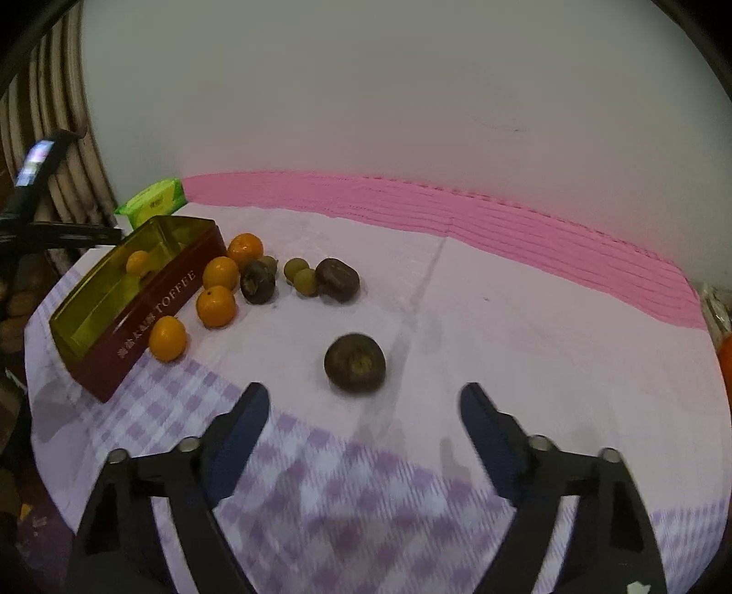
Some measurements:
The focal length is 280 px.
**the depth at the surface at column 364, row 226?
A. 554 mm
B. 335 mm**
B. 335 mm

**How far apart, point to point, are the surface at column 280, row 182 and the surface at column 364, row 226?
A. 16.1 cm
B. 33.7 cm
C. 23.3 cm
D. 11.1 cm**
C. 23.3 cm

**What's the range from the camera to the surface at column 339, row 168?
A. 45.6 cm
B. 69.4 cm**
A. 45.6 cm

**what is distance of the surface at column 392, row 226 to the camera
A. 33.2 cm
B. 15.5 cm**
A. 33.2 cm

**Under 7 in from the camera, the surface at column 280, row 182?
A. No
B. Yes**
A. No

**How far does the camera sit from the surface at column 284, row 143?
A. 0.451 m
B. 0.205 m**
A. 0.451 m

